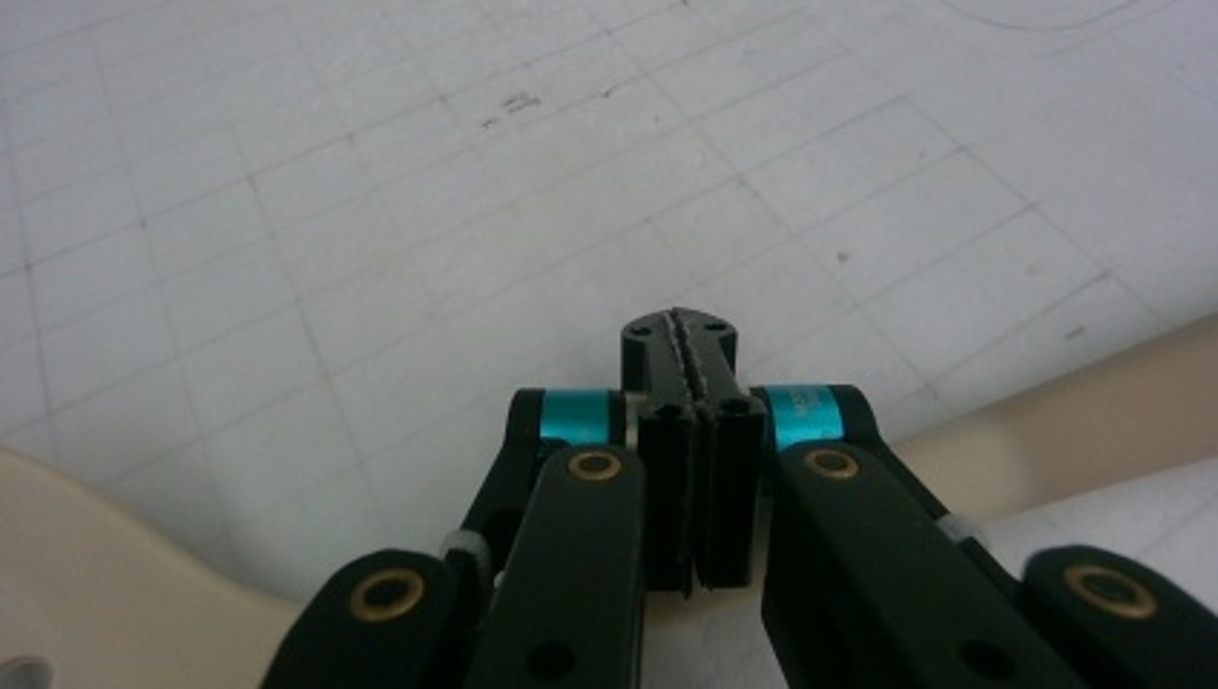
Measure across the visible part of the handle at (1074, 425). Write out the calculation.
Physical size ≈ 1.6 cm
Opposite edges: (1056, 382), (1099, 486)
Size in pixels = √((1099 − 1056)² + (486 − 382)²) = 113 px
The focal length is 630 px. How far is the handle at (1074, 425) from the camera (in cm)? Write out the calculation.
Depth = focal length × physical size / size in pixels = 630 × 1.6 / 113 = 8.9 cm
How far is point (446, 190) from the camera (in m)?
0.138
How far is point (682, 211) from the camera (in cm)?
13.3
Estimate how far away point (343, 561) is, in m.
0.101
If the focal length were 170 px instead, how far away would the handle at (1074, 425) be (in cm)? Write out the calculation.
Depth = focal length × physical size / size in pixels = 170 × 1.6 / 113 = 2.4 cm
